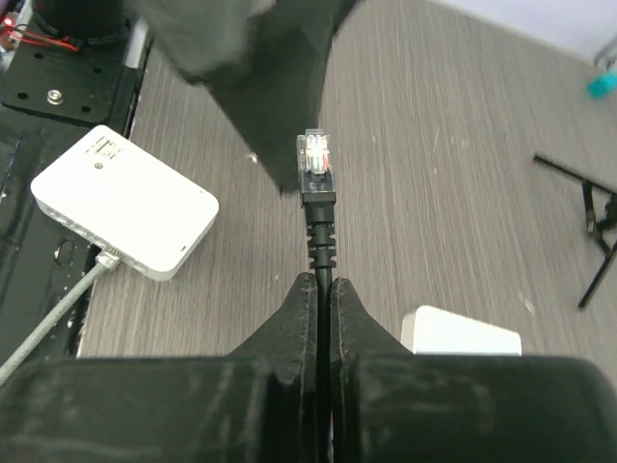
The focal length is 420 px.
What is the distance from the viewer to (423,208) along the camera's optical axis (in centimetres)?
39.8

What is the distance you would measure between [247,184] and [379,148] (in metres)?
0.145

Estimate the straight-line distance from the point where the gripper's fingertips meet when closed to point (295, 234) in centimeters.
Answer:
19.5

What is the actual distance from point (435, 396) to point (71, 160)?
1.019 feet

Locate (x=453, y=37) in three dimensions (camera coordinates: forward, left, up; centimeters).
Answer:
(54.1, -19.3, 25.7)

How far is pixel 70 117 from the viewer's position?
1.036 feet

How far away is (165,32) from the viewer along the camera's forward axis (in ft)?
0.272

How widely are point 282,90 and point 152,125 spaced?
0.205m

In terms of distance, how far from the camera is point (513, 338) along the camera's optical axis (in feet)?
1.116

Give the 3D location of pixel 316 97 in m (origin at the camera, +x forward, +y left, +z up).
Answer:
(0.177, -0.004, 0.056)

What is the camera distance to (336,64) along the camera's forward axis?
1.463 ft

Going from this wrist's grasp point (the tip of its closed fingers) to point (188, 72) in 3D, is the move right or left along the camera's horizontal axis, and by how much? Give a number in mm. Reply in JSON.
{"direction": "left", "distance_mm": 30}

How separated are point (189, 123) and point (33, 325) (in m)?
0.188

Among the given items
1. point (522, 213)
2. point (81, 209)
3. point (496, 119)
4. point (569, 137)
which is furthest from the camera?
point (569, 137)

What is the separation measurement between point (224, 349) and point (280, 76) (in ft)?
0.619

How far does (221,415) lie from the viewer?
1.26 inches

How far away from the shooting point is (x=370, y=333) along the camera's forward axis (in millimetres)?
91

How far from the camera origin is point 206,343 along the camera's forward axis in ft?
0.939

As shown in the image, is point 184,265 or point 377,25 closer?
point 184,265

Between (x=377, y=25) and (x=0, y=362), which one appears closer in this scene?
(x=0, y=362)

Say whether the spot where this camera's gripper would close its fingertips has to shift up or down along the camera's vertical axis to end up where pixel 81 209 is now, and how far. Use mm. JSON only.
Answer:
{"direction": "up", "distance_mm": 34}

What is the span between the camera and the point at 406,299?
35.0cm

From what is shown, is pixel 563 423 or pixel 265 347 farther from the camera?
pixel 265 347

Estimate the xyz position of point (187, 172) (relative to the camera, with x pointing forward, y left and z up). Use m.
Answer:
(0.337, 0.095, 0.047)

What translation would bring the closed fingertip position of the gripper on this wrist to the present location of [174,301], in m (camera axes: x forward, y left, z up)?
(0.142, 0.098, -0.028)

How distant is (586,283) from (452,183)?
0.183 metres

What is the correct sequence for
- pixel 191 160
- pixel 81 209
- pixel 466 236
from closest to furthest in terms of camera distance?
1. pixel 81 209
2. pixel 191 160
3. pixel 466 236
